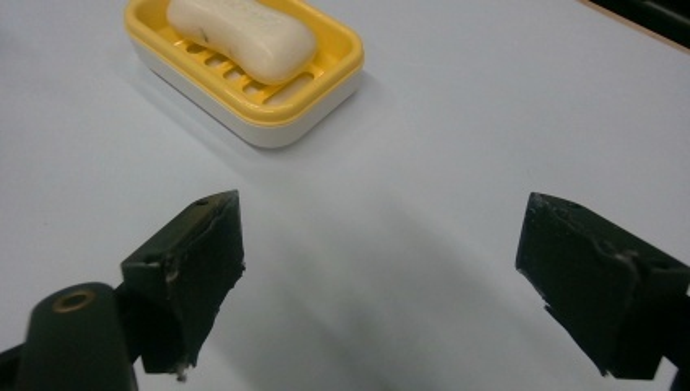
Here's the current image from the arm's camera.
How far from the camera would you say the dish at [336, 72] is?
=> 199 millimetres.
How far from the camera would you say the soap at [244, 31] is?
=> 200 millimetres.
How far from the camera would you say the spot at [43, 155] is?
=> 191 millimetres.
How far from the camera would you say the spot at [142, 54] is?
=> 212 millimetres.
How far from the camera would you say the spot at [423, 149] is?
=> 227 millimetres.
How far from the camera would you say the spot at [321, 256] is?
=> 182 millimetres.
